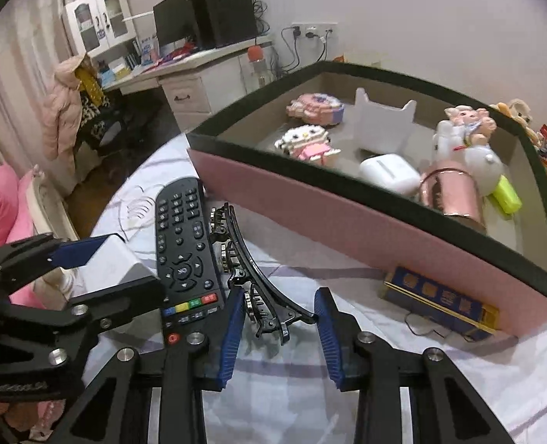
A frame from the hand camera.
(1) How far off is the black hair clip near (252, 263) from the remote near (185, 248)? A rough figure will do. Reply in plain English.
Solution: Approximately 6 cm.
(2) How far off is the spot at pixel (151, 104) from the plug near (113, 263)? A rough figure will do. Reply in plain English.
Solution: Approximately 186 cm.
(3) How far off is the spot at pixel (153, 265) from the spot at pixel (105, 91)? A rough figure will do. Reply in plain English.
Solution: Approximately 193 cm.
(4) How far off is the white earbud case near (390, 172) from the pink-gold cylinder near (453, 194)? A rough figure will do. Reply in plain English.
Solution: Approximately 5 cm.
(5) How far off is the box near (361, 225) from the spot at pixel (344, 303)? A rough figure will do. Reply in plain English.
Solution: Approximately 5 cm.
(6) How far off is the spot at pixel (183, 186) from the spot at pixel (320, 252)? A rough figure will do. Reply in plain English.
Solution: Approximately 13 cm.
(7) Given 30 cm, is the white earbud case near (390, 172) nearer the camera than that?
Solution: yes
